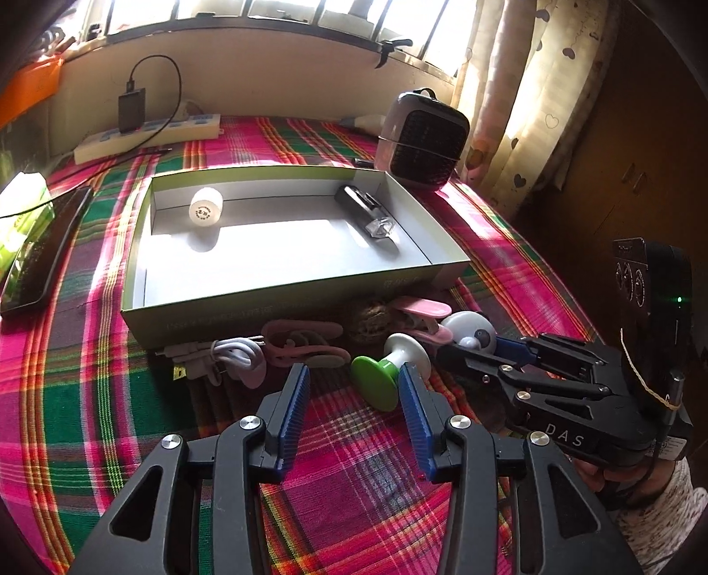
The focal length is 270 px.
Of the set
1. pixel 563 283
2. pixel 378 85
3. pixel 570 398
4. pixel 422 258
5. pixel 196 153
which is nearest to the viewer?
pixel 570 398

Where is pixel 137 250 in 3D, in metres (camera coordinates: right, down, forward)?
(-0.139, -0.032, 0.132)

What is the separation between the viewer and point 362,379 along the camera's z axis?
143 mm

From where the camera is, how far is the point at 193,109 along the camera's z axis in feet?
1.068

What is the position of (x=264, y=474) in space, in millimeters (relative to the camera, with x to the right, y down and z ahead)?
(-25, 49, 62)

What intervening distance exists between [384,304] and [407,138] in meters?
0.247

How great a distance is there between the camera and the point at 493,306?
0.243 metres

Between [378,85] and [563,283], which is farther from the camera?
[378,85]

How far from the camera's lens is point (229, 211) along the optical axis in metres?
0.214

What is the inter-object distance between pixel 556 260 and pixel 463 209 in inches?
30.06

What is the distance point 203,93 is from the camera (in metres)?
0.340

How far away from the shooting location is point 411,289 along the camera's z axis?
0.196m

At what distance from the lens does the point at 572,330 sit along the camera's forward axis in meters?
0.274

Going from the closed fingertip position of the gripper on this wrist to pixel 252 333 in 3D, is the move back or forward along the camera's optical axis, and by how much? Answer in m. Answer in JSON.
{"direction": "forward", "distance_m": 0.020}

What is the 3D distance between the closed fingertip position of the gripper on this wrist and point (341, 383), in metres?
0.025

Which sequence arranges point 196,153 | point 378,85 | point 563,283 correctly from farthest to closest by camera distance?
point 378,85
point 563,283
point 196,153

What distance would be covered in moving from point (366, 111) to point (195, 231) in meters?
0.530

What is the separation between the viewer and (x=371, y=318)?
0.506ft

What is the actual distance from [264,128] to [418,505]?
52.9cm

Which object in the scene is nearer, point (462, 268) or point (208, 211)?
point (208, 211)

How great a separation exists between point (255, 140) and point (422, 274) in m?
0.336

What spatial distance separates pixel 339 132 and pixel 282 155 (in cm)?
21.5

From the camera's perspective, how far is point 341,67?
1.357 ft

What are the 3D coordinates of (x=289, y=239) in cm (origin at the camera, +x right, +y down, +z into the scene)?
(-5.2, -5.0, 21.3)

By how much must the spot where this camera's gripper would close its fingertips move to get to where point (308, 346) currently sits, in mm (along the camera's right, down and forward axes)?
(-24, -10, 12)

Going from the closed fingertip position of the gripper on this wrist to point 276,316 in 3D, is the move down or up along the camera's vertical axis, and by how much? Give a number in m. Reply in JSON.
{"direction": "up", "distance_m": 0.026}

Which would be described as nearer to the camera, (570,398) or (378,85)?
(570,398)
